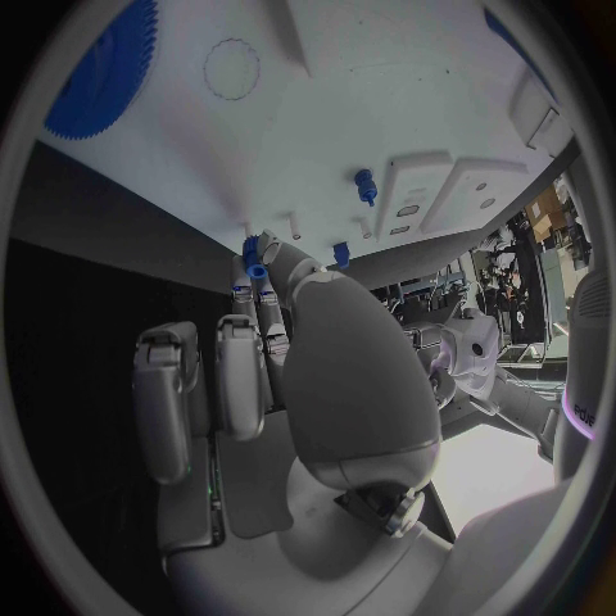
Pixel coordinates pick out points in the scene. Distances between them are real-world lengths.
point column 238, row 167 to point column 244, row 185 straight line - 0.6 inches
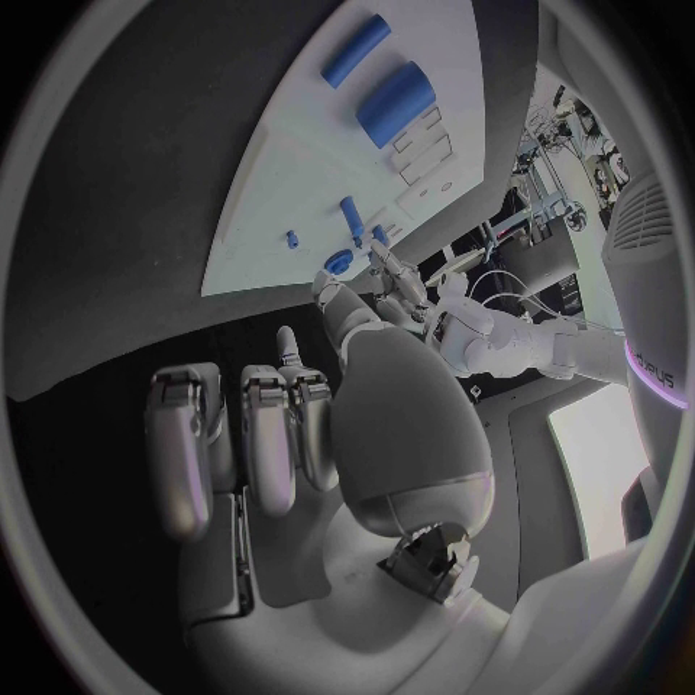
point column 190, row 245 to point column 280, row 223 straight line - 4.0 inches
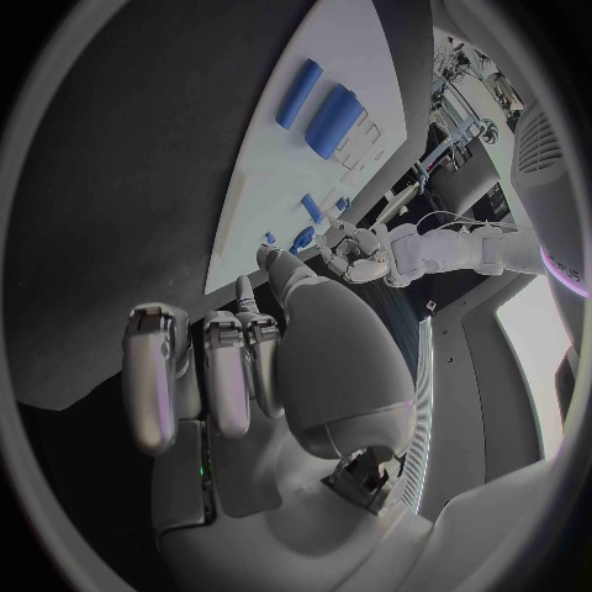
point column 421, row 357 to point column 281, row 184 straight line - 113.1 inches
